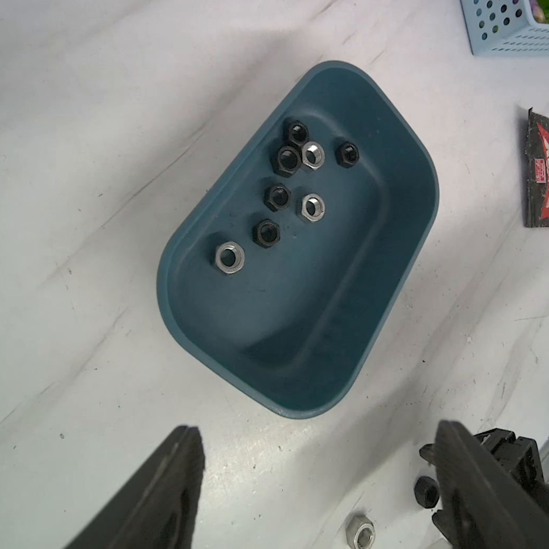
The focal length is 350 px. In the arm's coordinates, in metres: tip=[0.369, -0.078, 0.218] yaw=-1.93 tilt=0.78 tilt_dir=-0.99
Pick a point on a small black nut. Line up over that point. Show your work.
Small black nut: at (286, 159)
Where the gripper would land: (194, 355)
Offset right in the image ≈ 0.087 m
Offset up in the image ≈ 0.144 m
Image right, in the arm's axes = (cos(yaw), sin(yaw)) = (cos(-1.93), sin(-1.93)) = (-0.352, -0.936)
Image up, in the arm's axes = (-sin(yaw), cos(yaw)) = (0.936, -0.352)
Move = offset right × image right + offset up × image up = 0.087 × (-0.352, -0.936) + 0.144 × (0.936, -0.352) = (0.104, -0.132) m
New position = tip + move = (0.369, -0.078) + (0.104, -0.132) = (0.473, -0.210) m
Distance to move = √(0.104² + (-0.132)²) = 0.168 m
Lined up to begin with (within 0.02 m)? 0.168 ≥ 0.02, so no
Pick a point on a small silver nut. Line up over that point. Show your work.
Small silver nut: at (363, 529)
Where the gripper would land: (194, 355)
Offset right in the image ≈ 0.172 m
Offset up in the image ≈ -0.171 m
Image right, in the arm's axes = (cos(yaw), sin(yaw)) = (cos(-1.93), sin(-1.93)) = (-0.352, -0.936)
Image up, in the arm's axes = (-sin(yaw), cos(yaw)) = (0.936, -0.352)
Move = offset right × image right + offset up × image up = 0.172 × (-0.352, -0.936) + (-0.171) × (0.936, -0.352) = (-0.221, -0.101) m
New position = tip + move = (0.369, -0.078) + (-0.221, -0.101) = (0.148, -0.179) m
Distance to move = √((-0.221)² + (-0.101)²) = 0.243 m
Lined up to begin with (within 0.02 m)? 0.243 ≥ 0.02, so no
